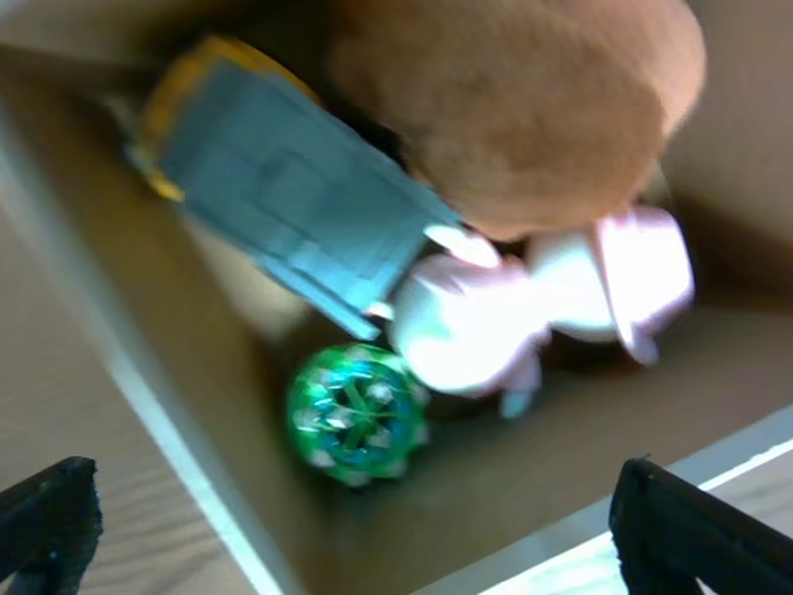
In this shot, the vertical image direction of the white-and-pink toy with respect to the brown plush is down.
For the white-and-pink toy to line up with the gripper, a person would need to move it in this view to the left.
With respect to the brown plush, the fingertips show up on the left side of the frame.
